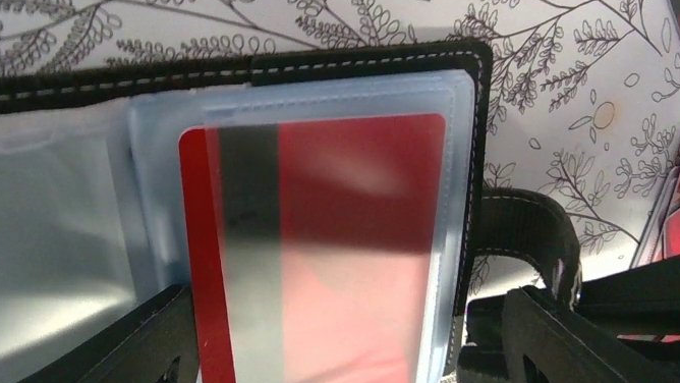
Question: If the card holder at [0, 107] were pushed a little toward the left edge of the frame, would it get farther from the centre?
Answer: Yes.

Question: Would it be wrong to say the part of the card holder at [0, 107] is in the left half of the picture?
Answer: No.

